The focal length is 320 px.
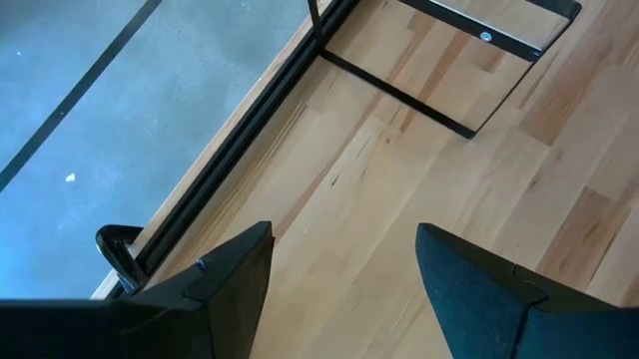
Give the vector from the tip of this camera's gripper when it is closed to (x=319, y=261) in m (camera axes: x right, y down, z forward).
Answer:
(-0.012, 0.063, 0.223)

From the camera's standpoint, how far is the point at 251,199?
0.359 meters

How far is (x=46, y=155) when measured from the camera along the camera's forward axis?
141.6cm

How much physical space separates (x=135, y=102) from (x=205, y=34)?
0.435 meters

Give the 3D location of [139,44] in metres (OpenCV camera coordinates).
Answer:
(-0.848, -0.641, 1.490)

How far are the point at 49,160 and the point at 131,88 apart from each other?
47.5cm

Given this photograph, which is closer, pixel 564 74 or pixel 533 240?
pixel 533 240

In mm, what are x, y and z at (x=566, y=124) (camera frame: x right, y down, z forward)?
(256, -60, 333)

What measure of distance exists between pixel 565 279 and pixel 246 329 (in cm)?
33.7

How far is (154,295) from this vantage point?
0.059 metres

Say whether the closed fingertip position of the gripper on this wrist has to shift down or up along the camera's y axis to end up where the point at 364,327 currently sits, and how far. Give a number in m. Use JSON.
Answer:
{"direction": "down", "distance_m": 0.122}

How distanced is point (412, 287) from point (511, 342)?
267 mm

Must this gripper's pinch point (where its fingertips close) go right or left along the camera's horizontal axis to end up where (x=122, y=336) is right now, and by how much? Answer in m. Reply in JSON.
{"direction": "left", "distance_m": 0.032}

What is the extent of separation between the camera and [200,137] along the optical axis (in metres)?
1.338

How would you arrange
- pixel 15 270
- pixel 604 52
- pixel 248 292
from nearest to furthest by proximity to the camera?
pixel 248 292
pixel 604 52
pixel 15 270

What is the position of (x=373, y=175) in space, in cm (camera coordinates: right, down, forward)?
(5.6, -0.7, 34.8)

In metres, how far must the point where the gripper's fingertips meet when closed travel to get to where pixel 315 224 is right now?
0.235

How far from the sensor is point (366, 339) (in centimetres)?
30.9

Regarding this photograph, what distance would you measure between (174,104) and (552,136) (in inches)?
55.24

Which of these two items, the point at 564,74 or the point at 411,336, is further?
the point at 564,74

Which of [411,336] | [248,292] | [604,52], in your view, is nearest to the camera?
[248,292]

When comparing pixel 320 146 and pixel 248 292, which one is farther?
pixel 320 146

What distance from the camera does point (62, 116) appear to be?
1.454m

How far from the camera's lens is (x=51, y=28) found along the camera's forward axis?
1579mm

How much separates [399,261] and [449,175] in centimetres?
10.5

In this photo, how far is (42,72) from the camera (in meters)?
1.521

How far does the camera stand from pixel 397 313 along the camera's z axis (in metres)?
0.311
